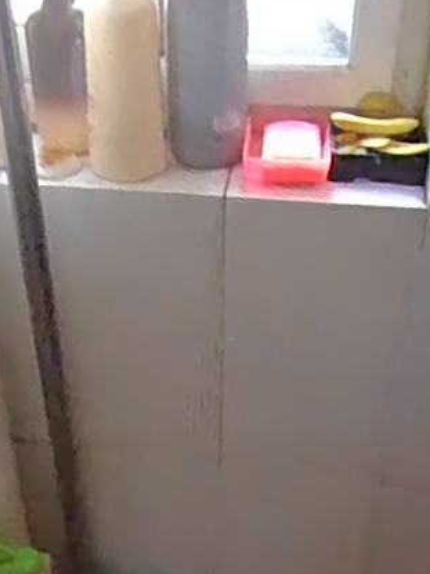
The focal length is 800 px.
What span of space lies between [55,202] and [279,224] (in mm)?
206

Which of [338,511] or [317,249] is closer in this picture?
[317,249]

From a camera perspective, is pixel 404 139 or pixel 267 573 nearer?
pixel 404 139

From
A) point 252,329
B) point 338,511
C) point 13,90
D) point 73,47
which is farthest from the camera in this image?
point 338,511

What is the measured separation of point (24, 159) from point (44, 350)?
203 millimetres

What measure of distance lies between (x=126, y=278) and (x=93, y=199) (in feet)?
0.330

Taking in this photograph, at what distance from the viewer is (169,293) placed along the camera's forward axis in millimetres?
788

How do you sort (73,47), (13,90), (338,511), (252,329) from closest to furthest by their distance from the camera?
(13,90)
(73,47)
(252,329)
(338,511)

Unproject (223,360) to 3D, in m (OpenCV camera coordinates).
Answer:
(0.008, 0.075, 0.822)

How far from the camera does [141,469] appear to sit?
2.871ft

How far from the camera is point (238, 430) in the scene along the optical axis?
85.5 centimetres

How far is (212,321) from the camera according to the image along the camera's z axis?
803mm

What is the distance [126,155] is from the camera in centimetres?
71.9

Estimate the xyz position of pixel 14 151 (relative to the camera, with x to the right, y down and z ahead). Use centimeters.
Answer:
(-15.6, -10.6, 61.2)

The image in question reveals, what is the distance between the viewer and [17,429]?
2.553ft

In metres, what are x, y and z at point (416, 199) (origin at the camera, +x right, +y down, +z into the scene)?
(0.169, -0.074, 0.687)

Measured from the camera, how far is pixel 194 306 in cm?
79.6

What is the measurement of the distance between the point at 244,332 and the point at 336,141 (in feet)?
0.681

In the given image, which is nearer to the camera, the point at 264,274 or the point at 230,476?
the point at 264,274

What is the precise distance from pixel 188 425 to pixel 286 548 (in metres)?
0.198

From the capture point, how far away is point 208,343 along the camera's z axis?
2.676ft

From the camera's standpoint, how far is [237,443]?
0.859m

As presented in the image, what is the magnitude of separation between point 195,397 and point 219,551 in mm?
218
